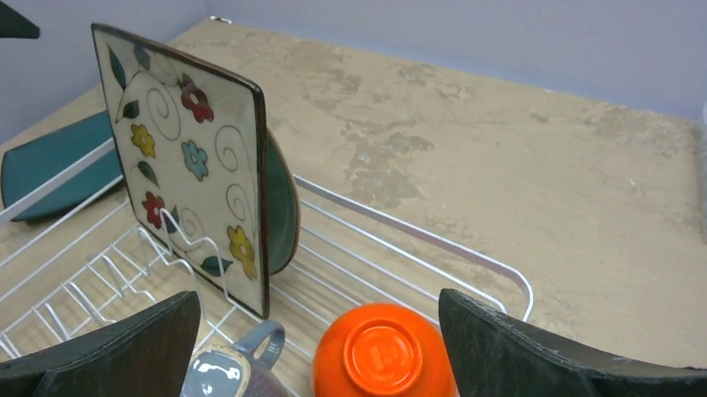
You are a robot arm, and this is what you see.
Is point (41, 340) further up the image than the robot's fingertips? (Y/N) N.
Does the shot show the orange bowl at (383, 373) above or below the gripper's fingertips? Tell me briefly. In the shot, the orange bowl at (383, 373) is below the gripper's fingertips.
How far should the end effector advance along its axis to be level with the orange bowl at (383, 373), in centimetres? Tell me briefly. The orange bowl at (383, 373) is 3.0 centimeters ahead.
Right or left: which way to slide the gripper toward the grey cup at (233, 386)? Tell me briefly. From what I can see, left.
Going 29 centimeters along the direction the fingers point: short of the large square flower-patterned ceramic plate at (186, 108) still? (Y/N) N.
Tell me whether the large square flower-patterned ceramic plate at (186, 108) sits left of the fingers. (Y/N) Y.
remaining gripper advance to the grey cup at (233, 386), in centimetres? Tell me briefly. 1.5 centimeters forward.
